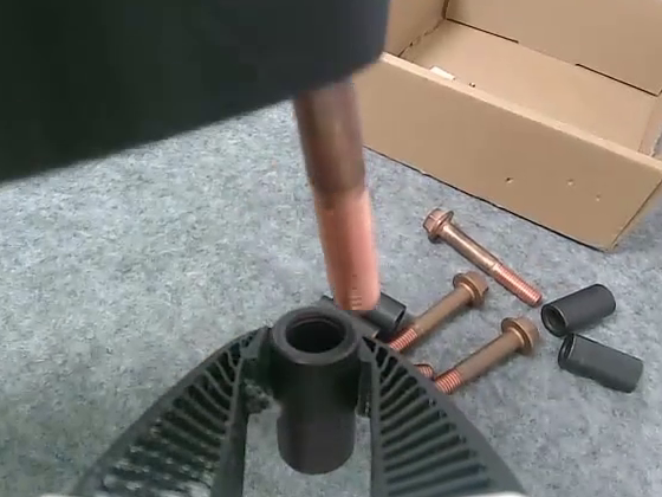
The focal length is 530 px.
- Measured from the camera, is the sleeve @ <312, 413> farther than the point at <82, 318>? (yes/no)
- No
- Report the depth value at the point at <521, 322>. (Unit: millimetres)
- 260 mm
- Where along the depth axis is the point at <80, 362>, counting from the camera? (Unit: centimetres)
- 25.1 cm
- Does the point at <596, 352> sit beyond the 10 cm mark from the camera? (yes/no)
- Yes
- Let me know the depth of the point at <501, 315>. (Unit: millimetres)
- 281 mm
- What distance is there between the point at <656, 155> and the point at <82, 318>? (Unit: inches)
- 13.1 in
